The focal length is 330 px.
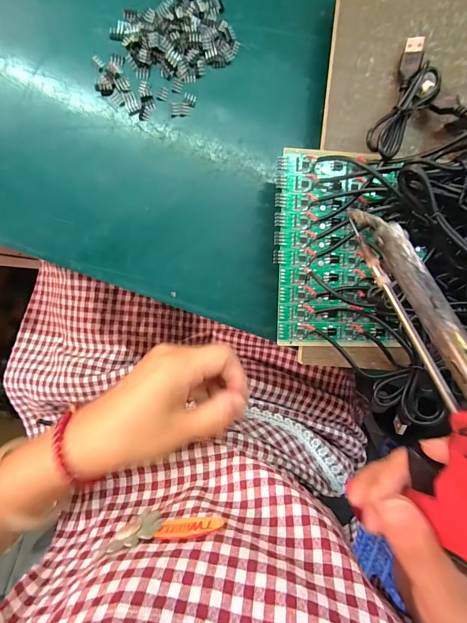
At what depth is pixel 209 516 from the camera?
0.206m

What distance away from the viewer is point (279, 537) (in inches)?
7.77

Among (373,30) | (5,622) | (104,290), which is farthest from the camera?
(104,290)

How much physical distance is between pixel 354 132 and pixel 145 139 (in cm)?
15.8

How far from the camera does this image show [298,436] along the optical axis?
34.8cm

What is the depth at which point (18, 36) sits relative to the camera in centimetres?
25.2

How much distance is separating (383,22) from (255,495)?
0.348 metres

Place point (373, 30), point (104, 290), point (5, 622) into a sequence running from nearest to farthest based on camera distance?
point (5, 622) → point (373, 30) → point (104, 290)

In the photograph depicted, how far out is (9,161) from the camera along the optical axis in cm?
24.9

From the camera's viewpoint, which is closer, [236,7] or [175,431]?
[175,431]

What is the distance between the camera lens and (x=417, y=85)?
0.742 feet

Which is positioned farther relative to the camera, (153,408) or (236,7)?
(236,7)

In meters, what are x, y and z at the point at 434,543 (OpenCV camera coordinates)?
(0.099, 0.114, 0.164)

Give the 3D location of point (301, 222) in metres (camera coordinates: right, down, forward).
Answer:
(0.050, -0.065, 0.244)

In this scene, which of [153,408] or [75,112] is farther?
[75,112]

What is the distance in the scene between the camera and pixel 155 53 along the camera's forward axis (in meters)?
0.254

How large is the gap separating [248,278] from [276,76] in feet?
0.540

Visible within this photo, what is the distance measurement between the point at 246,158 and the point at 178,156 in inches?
2.14

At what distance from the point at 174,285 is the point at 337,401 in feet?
0.811

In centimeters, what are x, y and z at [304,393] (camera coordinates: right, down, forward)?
(8.2, 9.4, 38.3)

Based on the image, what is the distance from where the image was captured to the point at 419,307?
149 mm

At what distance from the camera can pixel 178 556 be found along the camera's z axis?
17.5cm

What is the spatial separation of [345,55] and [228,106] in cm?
9.2
